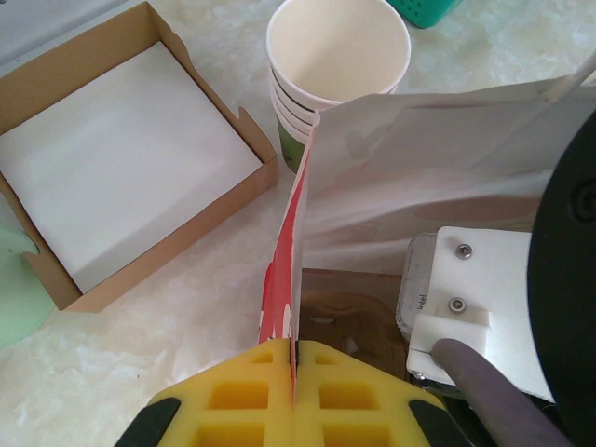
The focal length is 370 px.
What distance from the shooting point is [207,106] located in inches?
14.61

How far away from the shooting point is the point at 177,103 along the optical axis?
37.0 cm

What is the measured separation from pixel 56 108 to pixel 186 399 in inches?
15.67

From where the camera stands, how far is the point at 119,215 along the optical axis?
33.7 cm

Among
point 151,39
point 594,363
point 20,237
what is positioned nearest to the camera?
point 594,363

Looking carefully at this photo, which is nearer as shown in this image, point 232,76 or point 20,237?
point 20,237

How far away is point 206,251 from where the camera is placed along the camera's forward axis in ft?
1.119

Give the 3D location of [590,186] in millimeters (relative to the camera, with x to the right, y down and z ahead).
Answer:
(44, -6, 53)

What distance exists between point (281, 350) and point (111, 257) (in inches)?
11.44

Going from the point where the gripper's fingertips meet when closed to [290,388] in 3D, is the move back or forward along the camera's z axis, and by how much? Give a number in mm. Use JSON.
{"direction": "back", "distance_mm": 26}

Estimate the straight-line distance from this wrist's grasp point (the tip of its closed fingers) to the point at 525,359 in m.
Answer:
0.072

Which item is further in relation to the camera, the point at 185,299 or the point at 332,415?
the point at 185,299

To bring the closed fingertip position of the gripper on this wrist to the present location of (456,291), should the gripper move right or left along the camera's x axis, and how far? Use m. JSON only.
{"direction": "right", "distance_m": 0.055}

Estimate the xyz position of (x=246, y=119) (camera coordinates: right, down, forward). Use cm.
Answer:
(-4.0, -9.5, 32.5)

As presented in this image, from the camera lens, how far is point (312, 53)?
0.270 m

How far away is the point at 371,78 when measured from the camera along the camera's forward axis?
27.4 centimetres

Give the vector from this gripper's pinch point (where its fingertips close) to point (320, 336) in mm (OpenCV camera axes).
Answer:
(23, 56, 205)

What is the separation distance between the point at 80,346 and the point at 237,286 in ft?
0.473

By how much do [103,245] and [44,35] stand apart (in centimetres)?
27.3

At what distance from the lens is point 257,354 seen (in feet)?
0.270

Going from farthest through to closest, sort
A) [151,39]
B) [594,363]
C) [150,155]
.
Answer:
[151,39] > [150,155] > [594,363]

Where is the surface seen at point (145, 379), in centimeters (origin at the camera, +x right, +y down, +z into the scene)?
(-12.5, 13.0, 31.0)

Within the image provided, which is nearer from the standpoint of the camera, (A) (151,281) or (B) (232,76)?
(A) (151,281)

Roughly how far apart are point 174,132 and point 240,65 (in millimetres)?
108

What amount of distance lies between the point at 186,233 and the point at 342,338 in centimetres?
15.5

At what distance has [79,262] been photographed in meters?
0.324

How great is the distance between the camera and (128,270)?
287 millimetres
